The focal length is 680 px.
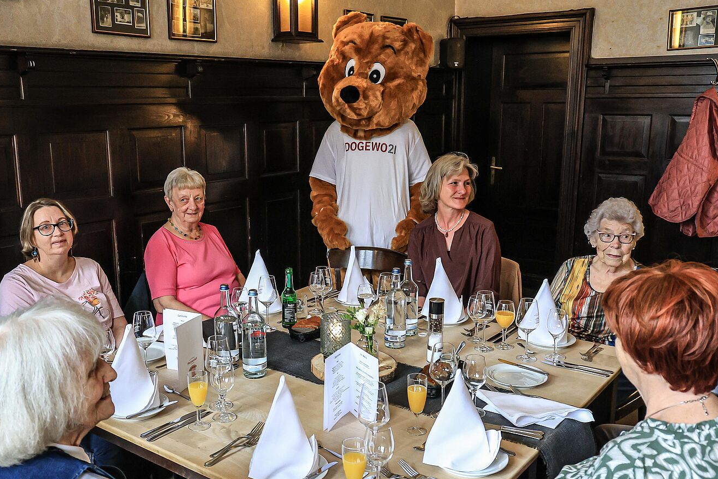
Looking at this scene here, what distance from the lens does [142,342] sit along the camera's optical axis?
7.93 ft

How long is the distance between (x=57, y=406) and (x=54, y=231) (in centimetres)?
168

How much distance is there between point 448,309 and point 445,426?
3.67 ft

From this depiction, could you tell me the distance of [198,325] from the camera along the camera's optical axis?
2123mm

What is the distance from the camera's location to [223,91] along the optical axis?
4050 millimetres

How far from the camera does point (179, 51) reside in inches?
150

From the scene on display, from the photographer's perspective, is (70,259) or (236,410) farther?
(70,259)

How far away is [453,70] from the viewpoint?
235 inches

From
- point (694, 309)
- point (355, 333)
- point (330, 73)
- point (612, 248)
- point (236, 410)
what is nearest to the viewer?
point (694, 309)

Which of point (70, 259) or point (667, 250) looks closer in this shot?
point (70, 259)

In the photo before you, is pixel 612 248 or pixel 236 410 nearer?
pixel 236 410

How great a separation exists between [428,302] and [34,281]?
1.59 metres

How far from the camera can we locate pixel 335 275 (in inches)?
122

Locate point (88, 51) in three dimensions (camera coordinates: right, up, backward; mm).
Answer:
(-1319, 916, -3271)

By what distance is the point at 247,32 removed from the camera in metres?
4.25

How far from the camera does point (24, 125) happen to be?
309 centimetres

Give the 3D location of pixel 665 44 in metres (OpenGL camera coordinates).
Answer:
(2.24, 1.42, -5.16)

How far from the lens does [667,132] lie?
5227 mm

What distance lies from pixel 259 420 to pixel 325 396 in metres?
0.26

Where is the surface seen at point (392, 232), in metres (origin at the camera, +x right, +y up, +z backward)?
(0.20, 0.04, -4.30)

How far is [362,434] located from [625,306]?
80 centimetres

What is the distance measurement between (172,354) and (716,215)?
394 centimetres

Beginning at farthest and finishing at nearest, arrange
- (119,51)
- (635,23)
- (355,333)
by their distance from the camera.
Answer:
(635,23) > (119,51) > (355,333)
